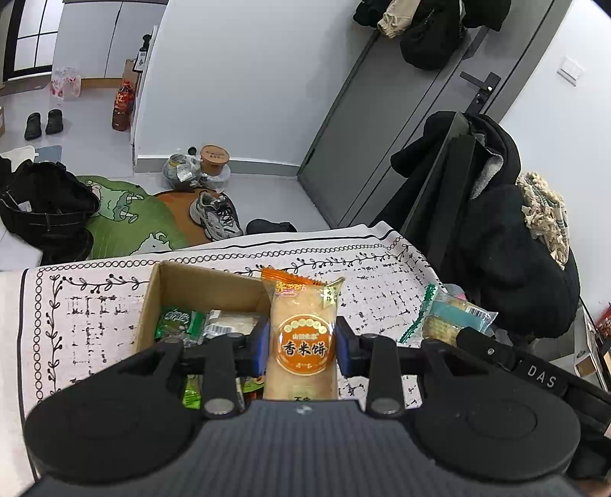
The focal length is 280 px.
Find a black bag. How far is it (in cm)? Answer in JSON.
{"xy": [60, 204], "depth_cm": 66.0}
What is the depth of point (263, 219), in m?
1.286
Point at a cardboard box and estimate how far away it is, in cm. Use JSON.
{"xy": [175, 285], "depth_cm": 29.2}
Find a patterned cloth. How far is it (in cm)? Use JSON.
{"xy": [544, 211], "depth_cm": 45.6}
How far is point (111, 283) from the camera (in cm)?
30.9
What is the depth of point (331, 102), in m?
1.328
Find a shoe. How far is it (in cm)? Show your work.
Location: (215, 214)
Opposite edges: (195, 222), (235, 208)
Size in pixels = √((235 − 195)² + (222 − 208)²) = 42 px
Physical size ≈ 16.4 cm
Distance from the camera = focal length × physical size / size in pixels = 280 × 16.4 / 42 = 109.3 cm
